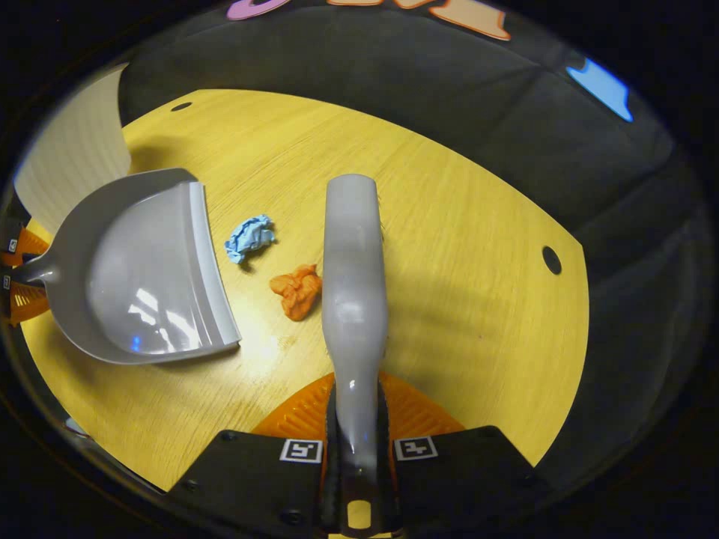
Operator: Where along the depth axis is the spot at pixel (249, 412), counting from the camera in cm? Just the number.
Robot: 13.8
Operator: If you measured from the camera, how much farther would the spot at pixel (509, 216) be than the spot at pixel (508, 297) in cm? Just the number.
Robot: 6.4
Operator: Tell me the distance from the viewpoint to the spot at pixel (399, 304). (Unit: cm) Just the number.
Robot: 20.0
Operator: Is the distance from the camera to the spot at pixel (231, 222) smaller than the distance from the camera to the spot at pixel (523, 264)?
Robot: yes
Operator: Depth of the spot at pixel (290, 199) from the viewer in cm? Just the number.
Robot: 22.4
